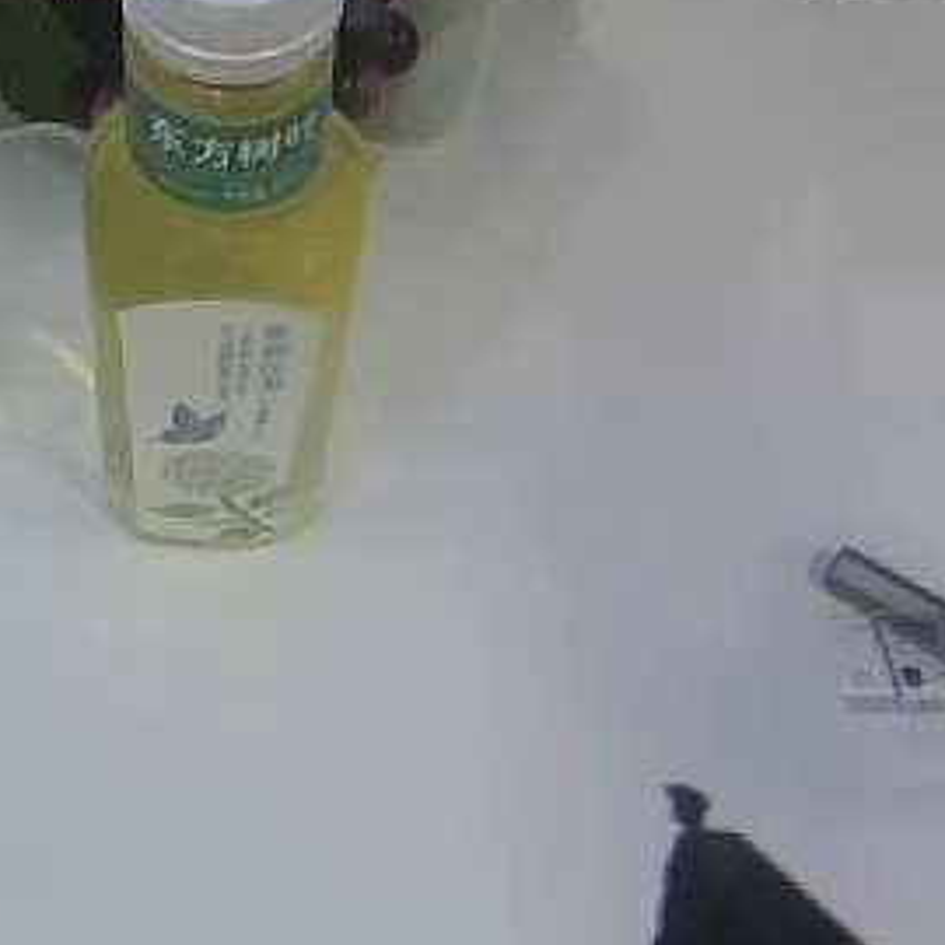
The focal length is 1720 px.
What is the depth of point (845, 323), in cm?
51.7
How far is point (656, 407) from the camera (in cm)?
50.1
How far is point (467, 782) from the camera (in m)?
0.448
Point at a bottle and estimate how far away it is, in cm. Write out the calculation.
Position in the image: (225, 169)
Edges: (89, 194), (369, 194)
Size in the image = 369 − 89 = 280 px
Actual size ≈ 5.9 cm
Depth = focal length × actual size ÷ size in the image = 1720 × 5.9 ÷ 280 = 36.2 cm
